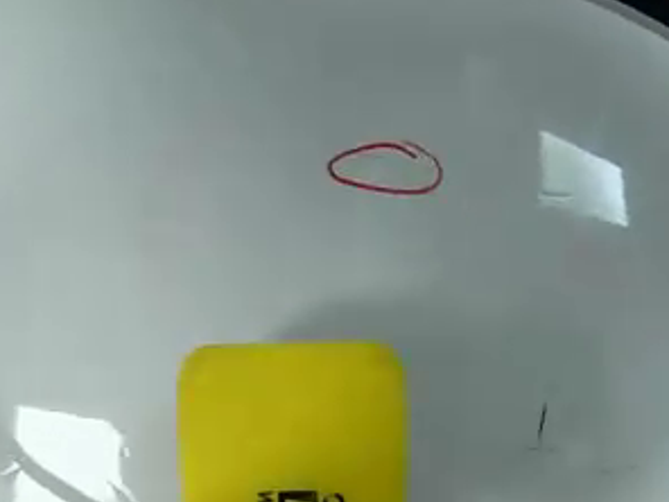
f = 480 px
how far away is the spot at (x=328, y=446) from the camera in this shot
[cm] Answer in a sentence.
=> In camera coordinates, the spot at (x=328, y=446) has a depth of 8.9cm.
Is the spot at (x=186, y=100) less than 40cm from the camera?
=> yes
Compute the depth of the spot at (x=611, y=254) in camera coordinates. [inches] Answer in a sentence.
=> The depth of the spot at (x=611, y=254) is 7.1in.
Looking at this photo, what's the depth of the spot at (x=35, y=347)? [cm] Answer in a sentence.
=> The spot at (x=35, y=347) is at a depth of 14.7cm.
